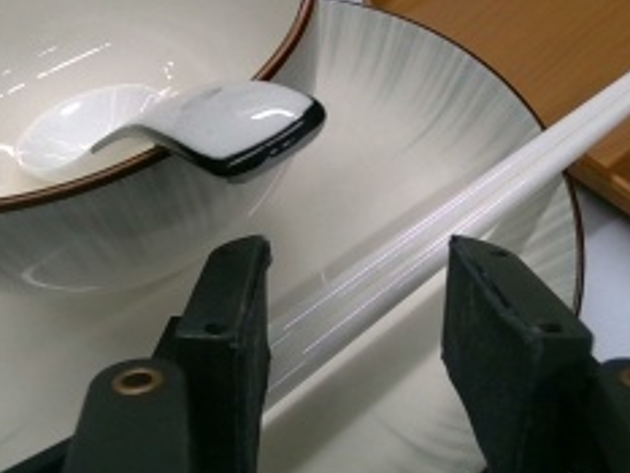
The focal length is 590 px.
Relative to the camera, the white spoon @ (x=225, y=122) sits at a depth of 7.6 centimeters.
Relative to the camera, point (x=306, y=258) sits at a depth of 15.9 centimeters.
Relative to the camera, point (x=412, y=128) sits at a depth of 17.9 centimeters.
Relative to the camera, point (x=98, y=201) sits at a depth of 9.4 centimeters.
Relative to the camera, point (x=20, y=4) sits at a depth of 15.7 centimeters.
Relative to the camera, point (x=209, y=304) sits at a depth of 7.6 centimeters.
